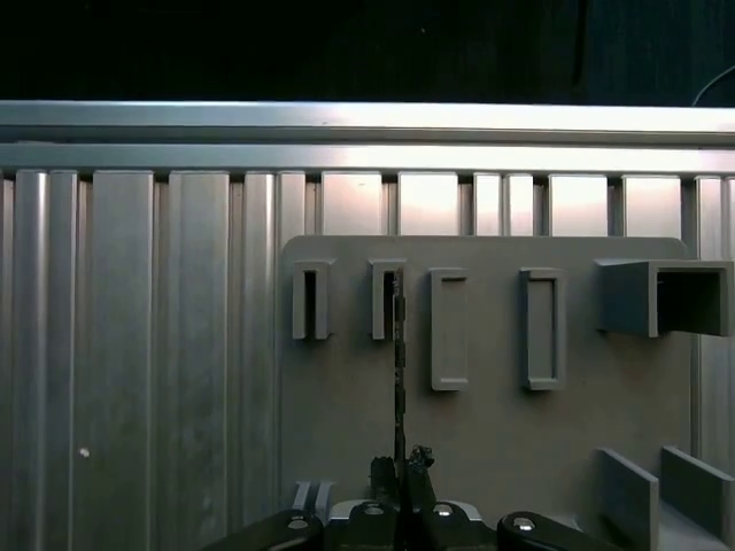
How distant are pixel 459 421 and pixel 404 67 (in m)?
1.002

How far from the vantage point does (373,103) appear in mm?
235

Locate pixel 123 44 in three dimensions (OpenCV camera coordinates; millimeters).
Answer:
(-562, -551, 1043)

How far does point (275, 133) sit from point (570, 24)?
3.688 feet

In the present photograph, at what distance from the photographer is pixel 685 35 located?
1.088m

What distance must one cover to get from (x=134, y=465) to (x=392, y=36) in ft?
3.527

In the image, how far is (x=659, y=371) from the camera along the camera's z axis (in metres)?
0.229

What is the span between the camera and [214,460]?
231mm

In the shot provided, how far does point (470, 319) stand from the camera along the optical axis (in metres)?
0.228

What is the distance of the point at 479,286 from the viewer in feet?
0.748

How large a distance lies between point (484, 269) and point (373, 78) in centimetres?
94.3

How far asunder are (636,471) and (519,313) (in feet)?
0.281

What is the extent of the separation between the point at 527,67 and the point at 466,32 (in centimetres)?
16.4

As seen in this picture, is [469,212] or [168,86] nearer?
[469,212]

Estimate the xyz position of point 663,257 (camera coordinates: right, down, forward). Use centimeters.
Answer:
(15.3, -1.2, 23.2)

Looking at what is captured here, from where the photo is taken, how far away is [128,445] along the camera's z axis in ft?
0.756

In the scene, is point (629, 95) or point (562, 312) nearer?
point (562, 312)

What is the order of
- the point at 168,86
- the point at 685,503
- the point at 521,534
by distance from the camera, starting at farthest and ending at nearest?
the point at 168,86 > the point at 685,503 > the point at 521,534

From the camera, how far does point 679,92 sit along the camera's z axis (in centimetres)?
108.3

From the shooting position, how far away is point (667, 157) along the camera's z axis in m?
0.238

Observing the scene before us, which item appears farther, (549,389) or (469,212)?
(469,212)

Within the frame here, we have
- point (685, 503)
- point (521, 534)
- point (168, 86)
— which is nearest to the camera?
point (521, 534)

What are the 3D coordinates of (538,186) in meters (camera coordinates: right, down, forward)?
(0.092, -0.051, 0.243)
